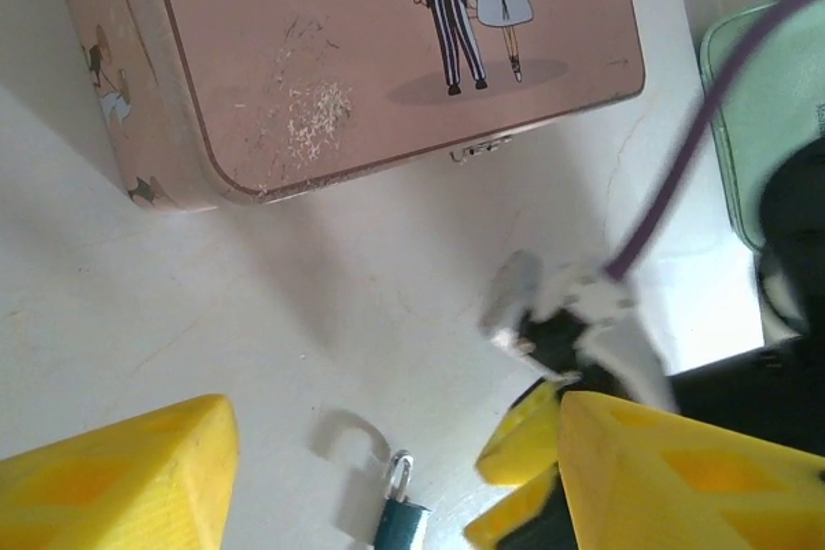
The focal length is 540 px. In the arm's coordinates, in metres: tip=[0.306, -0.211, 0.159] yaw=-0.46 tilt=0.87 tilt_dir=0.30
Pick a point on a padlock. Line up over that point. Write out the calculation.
Padlock: at (400, 524)
Spot straight below the gripper: (153, 347)
Error right in the picture: about 0.114 m
Error up in the picture: about -0.095 m
Picture right, in the arm's axes = (cos(yaw), sin(yaw)) = (cos(-0.46), sin(-0.46)) = (0.896, -0.444)
Picture up, in the arm's axes = (-sin(yaw), cos(yaw)) = (0.444, 0.896)
Move = error right * picture right + error up * picture up = 0.114 * (0.896, -0.444) + (-0.095) * (0.444, 0.896) = (0.060, -0.136) m
Target = tip + move = (0.306, -0.211) + (0.060, -0.136) = (0.366, -0.347) m
Distance to move = sqrt(0.060^2 + (-0.136)^2) = 0.149 m
Lined up before the move (within 0.02 m)? 0.149 >= 0.02, so no
